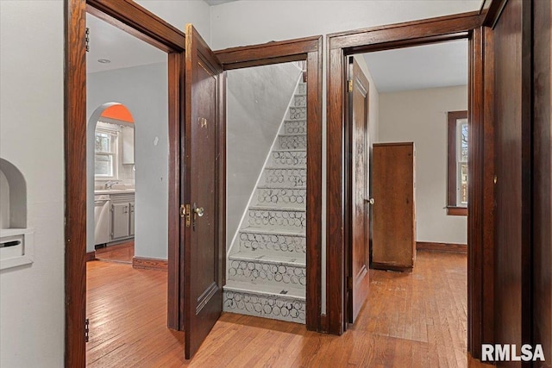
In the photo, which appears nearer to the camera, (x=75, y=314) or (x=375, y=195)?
(x=75, y=314)

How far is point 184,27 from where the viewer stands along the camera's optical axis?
8.35ft

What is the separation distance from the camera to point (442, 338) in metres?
2.50

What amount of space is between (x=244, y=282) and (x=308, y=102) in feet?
5.38

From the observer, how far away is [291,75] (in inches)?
198

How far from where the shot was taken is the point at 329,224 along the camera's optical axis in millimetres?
2553

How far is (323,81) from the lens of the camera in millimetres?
2570

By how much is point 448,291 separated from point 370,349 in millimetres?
1649

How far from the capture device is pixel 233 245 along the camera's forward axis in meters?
3.29

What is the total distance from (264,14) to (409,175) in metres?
2.69

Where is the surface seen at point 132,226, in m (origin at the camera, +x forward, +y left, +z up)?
(6.28, 2.56, -0.75)

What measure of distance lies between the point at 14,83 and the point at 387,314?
9.63 ft

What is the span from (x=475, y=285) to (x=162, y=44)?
8.51 ft

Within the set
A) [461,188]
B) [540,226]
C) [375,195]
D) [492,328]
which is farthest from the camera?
[461,188]

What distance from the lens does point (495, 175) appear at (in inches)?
83.7

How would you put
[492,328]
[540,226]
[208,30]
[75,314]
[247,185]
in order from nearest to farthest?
[540,226] < [75,314] < [492,328] < [208,30] < [247,185]

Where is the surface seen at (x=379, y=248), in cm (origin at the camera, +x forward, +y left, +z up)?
(452, -132, -83)

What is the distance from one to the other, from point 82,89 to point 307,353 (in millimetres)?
2007

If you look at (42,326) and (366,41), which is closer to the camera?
(42,326)

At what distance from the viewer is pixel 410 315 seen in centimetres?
291

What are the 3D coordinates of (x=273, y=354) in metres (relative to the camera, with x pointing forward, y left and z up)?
(2.26, 0.01, -1.09)

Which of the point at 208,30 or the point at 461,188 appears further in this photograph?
the point at 461,188

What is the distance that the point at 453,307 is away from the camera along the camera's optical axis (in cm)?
311
